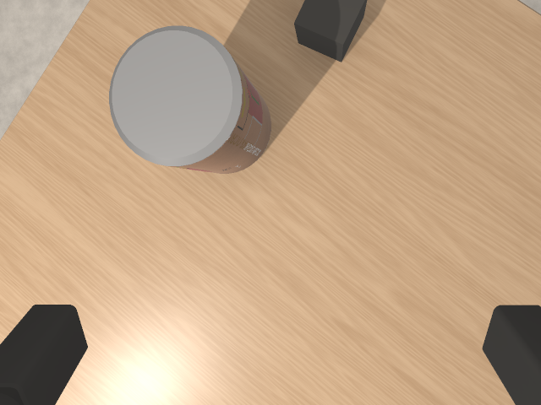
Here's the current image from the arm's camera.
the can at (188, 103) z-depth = 20.1 cm
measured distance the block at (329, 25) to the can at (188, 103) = 12.1 cm
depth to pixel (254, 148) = 26.6 cm
